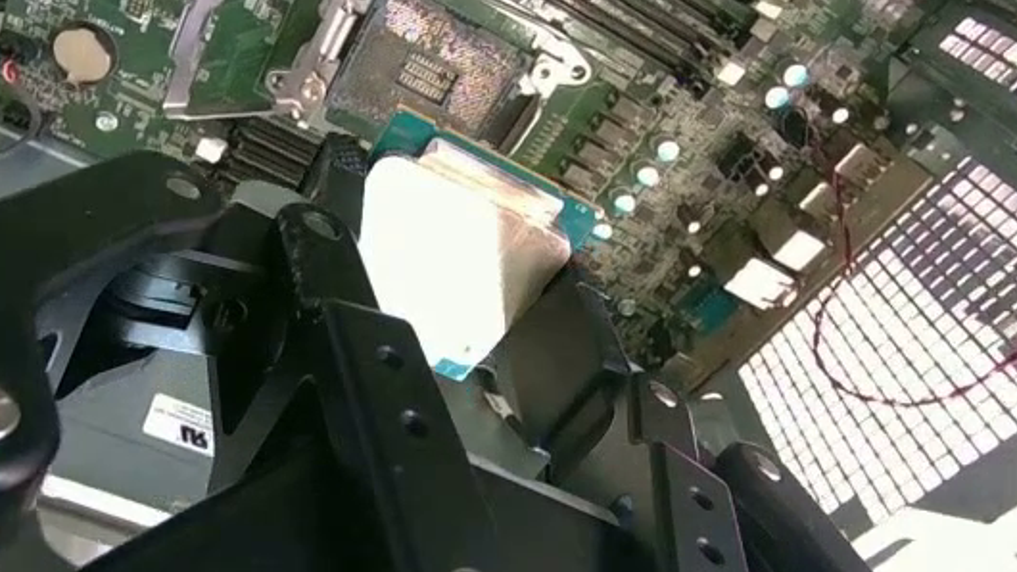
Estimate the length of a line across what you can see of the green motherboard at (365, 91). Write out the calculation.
Actual size ≈ 31.7 cm
Opposite edges: (31, 91), (887, 91)
Size in pixels = 887 - 31 = 856 px
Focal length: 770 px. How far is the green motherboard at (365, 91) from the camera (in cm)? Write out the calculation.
Distance from the camera = focal length * actual size / size in pixels = 770 * 31.7 / 856 = 28.5 cm
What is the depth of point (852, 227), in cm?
28.0
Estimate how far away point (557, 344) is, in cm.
14.0
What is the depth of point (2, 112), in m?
0.282
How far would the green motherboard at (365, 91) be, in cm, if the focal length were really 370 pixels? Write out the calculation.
Distance from the camera = focal length * actual size / size in pixels = 370 * 31.7 / 856 = 13.7 cm
